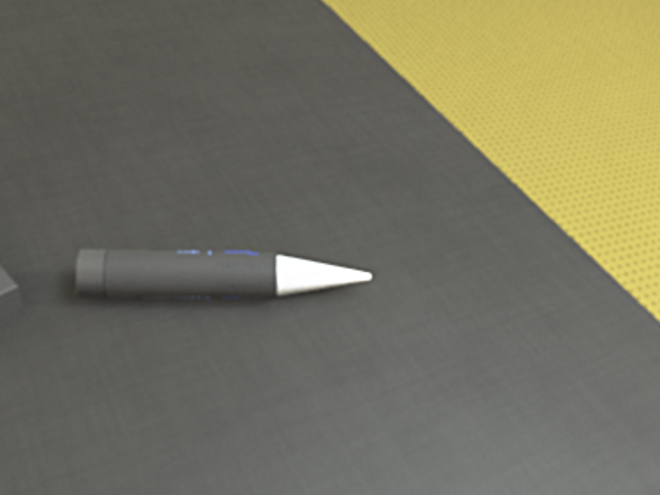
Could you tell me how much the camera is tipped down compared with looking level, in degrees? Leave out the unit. 43
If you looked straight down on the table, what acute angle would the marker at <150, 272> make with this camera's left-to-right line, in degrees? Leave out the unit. 6
